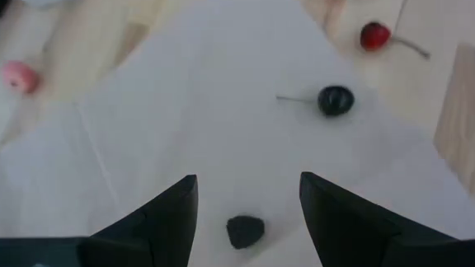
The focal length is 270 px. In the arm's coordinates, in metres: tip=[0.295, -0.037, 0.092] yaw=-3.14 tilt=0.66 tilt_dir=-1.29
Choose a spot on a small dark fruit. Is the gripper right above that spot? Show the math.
Small dark fruit: pixel (245, 231)
Going straight down, the gripper lands at: (265, 199)
Error right in the image ≈ -0.014 m
Error up in the image ≈ -0.023 m
Image right, in the arm's axes = (cos(yaw), sin(yaw)) = (cos(-3.14), sin(-3.14)) = (-1.000, -0.002)
Image up, in the arm's axes = (-sin(yaw), cos(yaw)) = (0.002, -1.000)
Move = error right × image right + error up × image up = -0.014 × (-1.000, -0.002) + (-0.023) × (0.002, -1.000) = (0.014, 0.023) m
Target = tip + move = (0.295, -0.037) + (0.014, 0.023) = (0.309, -0.014) m
Distance to move = √(0.014² + 0.023²) = 0.027 m
Lined up (within 0.02 m)? 0.027 ≥ 0.02, so no
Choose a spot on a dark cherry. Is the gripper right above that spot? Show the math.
Dark cherry: pixel (335, 100)
Going straight down, the gripper lands at: (265, 199)
Error right in the image ≈ 0.055 m
Error up in the image ≈ 0.068 m
Image right, in the arm's axes = (cos(yaw), sin(yaw)) = (cos(-3.14), sin(-3.14)) = (-1.000, -0.002)
Image up, in the arm's axes = (-sin(yaw), cos(yaw)) = (0.002, -1.000)
Move = error right × image right + error up × image up = 0.055 × (-1.000, -0.002) + 0.068 × (0.002, -1.000) = (-0.055, -0.068) m
Target = tip + move = (0.295, -0.037) + (-0.055, -0.068) = (0.240, -0.105) m
Distance to move = √((-0.055)² + (-0.068)²) = 0.087 m
Lined up (within 0.02 m)? 0.087 ≥ 0.02, so no
